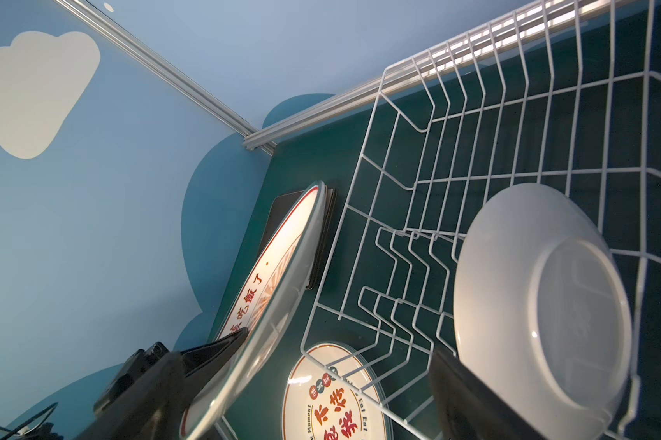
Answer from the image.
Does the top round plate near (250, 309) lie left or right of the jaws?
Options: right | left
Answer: left
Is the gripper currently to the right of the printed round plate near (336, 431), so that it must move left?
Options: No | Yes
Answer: No
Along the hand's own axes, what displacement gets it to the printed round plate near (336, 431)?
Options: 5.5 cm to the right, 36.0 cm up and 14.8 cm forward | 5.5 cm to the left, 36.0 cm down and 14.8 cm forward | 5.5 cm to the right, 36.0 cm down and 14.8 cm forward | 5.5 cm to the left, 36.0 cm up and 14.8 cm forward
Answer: 5.5 cm to the right, 36.0 cm down and 14.8 cm forward
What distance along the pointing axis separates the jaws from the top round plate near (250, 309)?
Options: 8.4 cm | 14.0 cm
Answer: 14.0 cm
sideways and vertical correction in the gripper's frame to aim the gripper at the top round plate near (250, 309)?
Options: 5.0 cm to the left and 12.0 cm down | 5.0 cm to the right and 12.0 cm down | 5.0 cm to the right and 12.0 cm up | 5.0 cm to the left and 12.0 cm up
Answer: 5.0 cm to the left and 12.0 cm down
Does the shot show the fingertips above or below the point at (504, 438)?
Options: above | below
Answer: above
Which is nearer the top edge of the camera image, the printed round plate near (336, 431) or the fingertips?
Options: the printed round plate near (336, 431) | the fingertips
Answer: the fingertips
